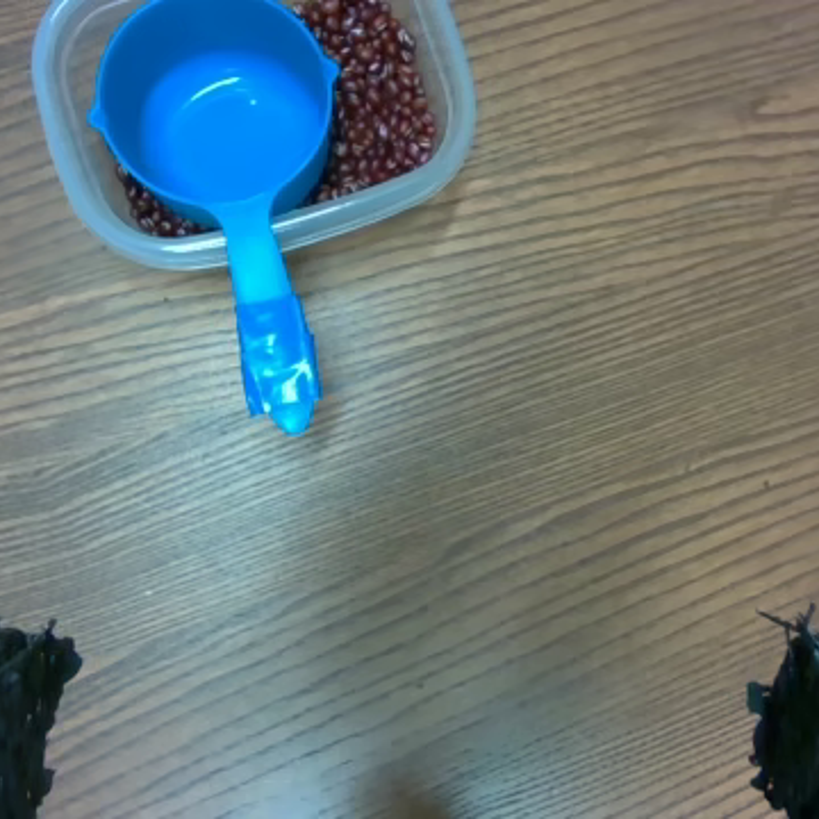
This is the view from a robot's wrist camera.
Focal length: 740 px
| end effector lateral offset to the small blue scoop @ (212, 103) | 3.7in left |
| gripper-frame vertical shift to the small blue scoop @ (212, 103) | 2.3in up |
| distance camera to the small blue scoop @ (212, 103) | 12.6in |
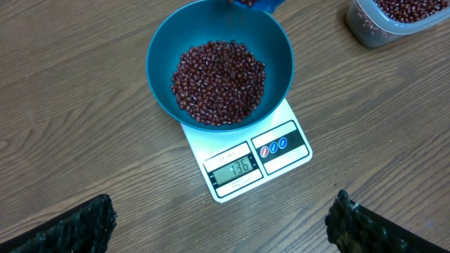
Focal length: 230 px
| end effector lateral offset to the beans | 0.3in left |
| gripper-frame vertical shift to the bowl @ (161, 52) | 1.2in up |
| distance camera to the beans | 11.9in |
